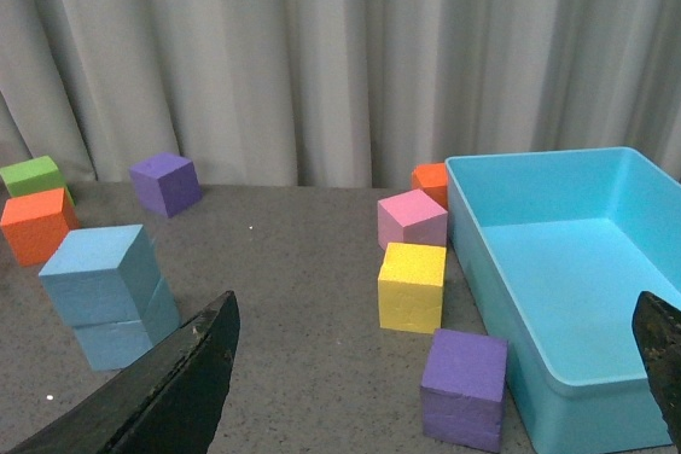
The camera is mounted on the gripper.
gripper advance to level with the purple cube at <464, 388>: 5.9 in
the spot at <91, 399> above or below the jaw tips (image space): Below
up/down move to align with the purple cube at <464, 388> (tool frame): Down 8.6 in
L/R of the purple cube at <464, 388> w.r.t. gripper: Right
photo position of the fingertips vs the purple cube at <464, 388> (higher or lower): Higher
